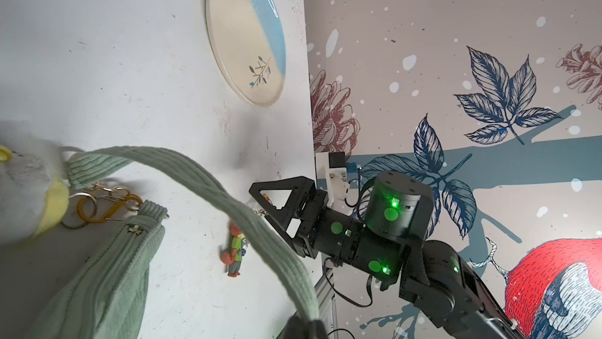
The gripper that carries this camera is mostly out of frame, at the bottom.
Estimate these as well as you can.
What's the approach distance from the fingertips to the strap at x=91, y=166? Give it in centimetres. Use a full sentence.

The along-axis distance from the fingertips to the strap at x=91, y=166 works out to 14.3 cm.

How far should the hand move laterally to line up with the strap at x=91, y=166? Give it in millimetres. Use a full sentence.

The side-to-side move that centers the gripper on the strap at x=91, y=166 is 176 mm left.

